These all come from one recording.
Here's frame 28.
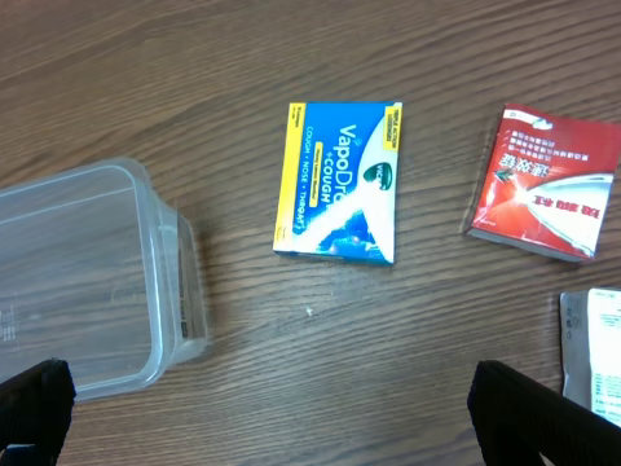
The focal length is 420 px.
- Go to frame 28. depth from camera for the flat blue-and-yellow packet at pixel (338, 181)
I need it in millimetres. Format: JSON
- {"estimate_mm": 291}
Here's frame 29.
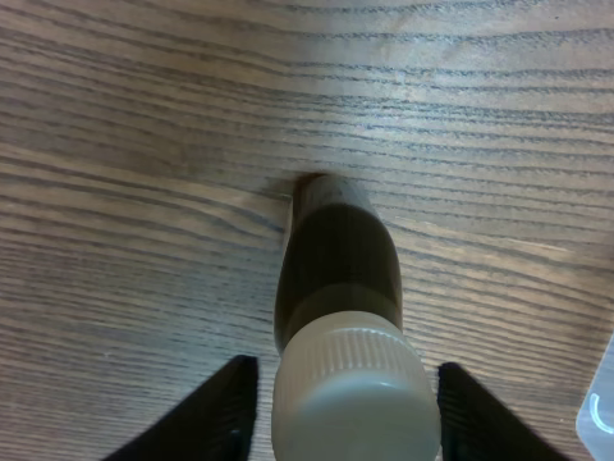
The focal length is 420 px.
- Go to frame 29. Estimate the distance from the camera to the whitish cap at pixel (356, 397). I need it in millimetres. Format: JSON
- {"estimate_mm": 66}
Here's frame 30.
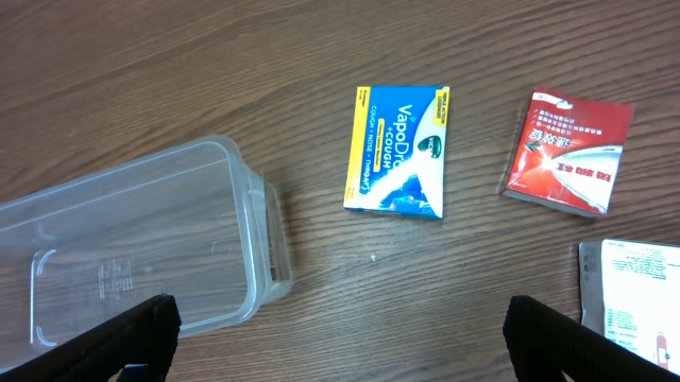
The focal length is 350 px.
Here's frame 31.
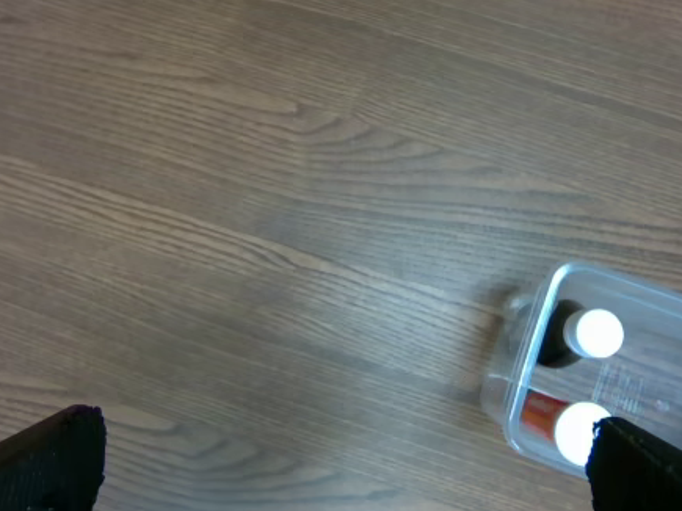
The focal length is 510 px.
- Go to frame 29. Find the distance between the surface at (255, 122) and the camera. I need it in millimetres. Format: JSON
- {"estimate_mm": 160}
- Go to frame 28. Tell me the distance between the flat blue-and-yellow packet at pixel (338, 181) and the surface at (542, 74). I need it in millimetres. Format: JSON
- {"estimate_mm": 171}
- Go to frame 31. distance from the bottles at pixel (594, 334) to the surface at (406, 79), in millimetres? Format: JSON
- {"estimate_mm": 266}
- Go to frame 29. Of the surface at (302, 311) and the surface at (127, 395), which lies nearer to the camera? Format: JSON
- {"estimate": "surface at (302, 311)"}
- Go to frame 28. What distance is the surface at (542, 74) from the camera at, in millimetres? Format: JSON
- {"estimate_mm": 320}
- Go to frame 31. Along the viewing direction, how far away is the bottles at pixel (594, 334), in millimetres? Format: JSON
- {"estimate_mm": 314}
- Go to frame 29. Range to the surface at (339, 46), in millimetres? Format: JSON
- {"estimate_mm": 152}
